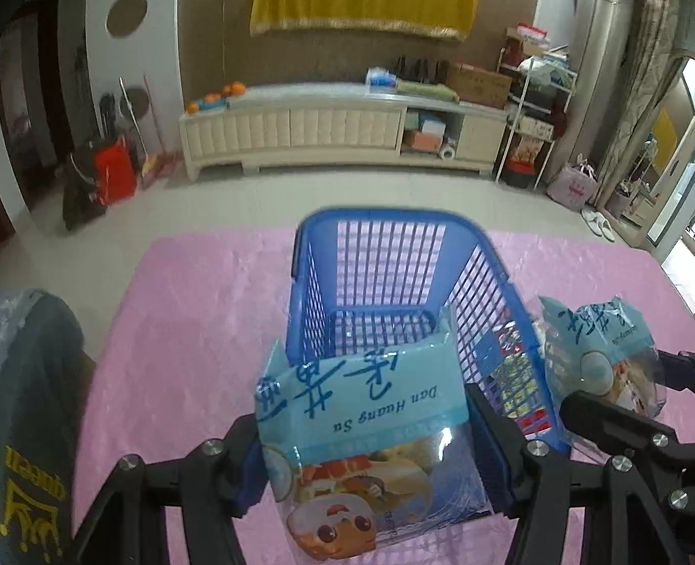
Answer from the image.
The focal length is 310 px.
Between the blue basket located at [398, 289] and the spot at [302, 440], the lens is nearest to the spot at [302, 440].
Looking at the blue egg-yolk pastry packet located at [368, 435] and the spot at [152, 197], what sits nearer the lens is the blue egg-yolk pastry packet located at [368, 435].
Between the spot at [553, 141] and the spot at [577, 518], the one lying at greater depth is the spot at [553, 141].
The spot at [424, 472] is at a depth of 8 centimetres.
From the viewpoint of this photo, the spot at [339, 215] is 29 centimetres away.
